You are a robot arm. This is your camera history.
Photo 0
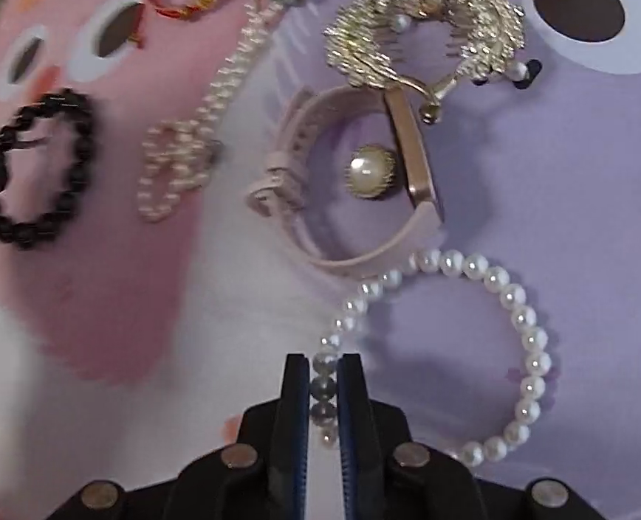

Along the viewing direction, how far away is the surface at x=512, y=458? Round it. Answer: Approximately 0.12 meters
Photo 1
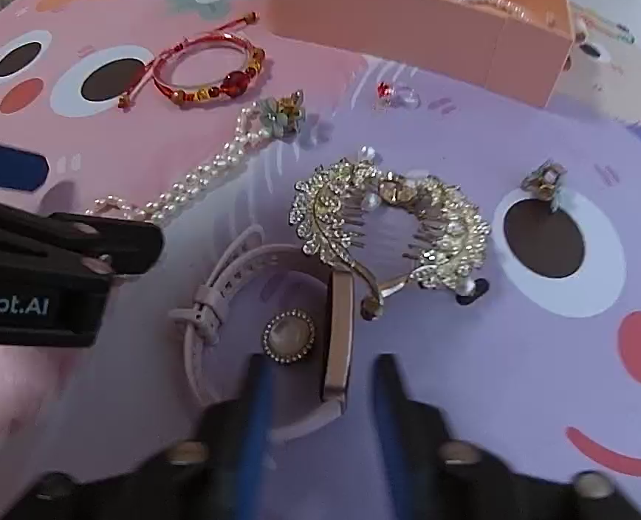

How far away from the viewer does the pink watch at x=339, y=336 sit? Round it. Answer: Approximately 0.13 meters
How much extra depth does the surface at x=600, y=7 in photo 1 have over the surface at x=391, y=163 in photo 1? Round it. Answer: Approximately 0.10 meters
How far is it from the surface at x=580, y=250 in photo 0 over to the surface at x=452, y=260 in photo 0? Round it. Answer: Approximately 0.04 meters
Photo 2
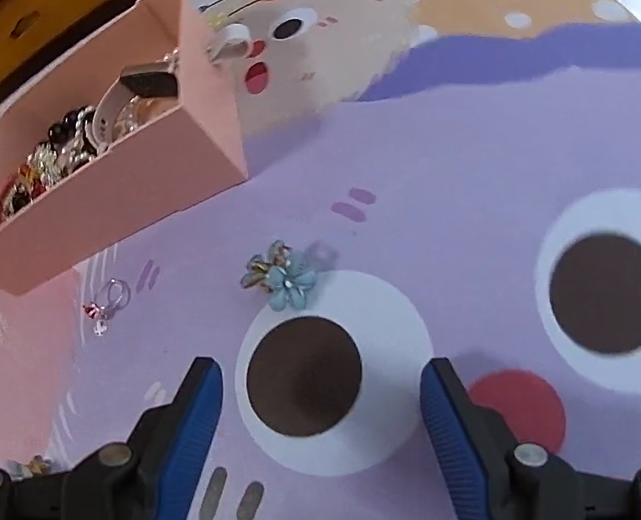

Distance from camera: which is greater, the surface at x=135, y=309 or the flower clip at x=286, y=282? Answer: The surface at x=135, y=309
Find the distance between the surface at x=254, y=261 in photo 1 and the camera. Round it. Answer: Approximately 0.16 meters
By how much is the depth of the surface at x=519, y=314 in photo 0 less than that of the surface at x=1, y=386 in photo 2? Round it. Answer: 0.07 meters
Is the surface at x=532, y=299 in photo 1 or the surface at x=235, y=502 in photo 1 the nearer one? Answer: The surface at x=235, y=502 in photo 1
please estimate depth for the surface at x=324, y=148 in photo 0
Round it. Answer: Approximately 0.17 meters
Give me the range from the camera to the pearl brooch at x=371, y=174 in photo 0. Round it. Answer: Approximately 0.15 meters
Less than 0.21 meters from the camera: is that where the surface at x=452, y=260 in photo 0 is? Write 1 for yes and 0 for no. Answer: 1
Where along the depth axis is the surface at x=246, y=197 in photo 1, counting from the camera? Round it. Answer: Approximately 0.19 meters
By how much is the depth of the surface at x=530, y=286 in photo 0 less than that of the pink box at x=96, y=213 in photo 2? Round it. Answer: 0.05 meters
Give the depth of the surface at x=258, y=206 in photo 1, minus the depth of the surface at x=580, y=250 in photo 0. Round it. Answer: 0.06 meters
